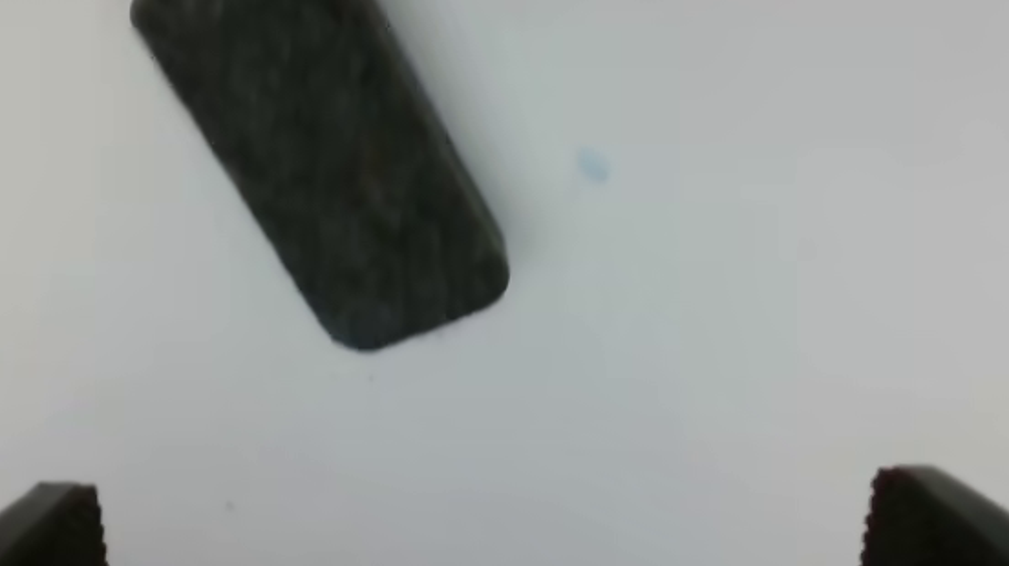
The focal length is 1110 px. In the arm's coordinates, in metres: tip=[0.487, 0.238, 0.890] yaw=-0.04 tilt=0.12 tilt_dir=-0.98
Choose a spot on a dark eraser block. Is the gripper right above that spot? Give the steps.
Dark eraser block: at (317, 128)
Where the gripper would land: (415, 23)
Offset right in the image ≈ -0.025 m
Offset up in the image ≈ -0.020 m
Image right, in the arm's axes = (cos(yaw), sin(yaw)) = (cos(-0.04), sin(-0.04)) = (0.999, -0.040)
Image up, in the arm's axes = (-sin(yaw), cos(yaw)) = (0.040, 0.999)
Move = offset right · image right + offset up · image up = -0.025 · (0.999, -0.040) + (-0.020) · (0.040, 0.999) = (-0.026, -0.019) m
Goal = tip + move = (0.487, 0.238) + (-0.026, -0.019) = (0.461, 0.219) m
Length of the move = √((-0.026)² + (-0.019)²) = 0.032 m
Lined up (within 0.02 m)? 0.032 ≥ 0.02, so no
